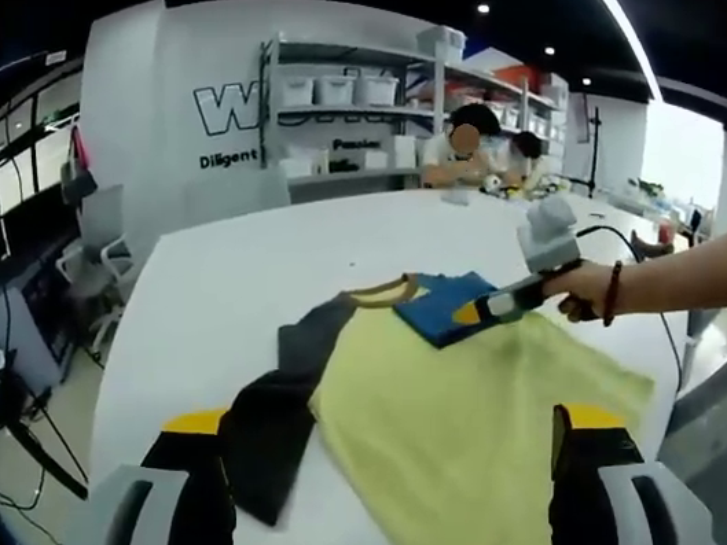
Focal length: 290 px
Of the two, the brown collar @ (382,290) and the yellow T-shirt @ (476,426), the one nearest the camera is the yellow T-shirt.
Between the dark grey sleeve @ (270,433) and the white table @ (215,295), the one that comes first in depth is the dark grey sleeve.
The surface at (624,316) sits 36.5 cm from the camera.
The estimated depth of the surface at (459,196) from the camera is 106.8 cm.
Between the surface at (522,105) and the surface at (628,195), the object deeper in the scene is the surface at (522,105).
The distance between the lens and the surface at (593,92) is 356.4 cm.
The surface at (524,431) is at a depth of 22.2 cm.
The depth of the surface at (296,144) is 250.9 cm.
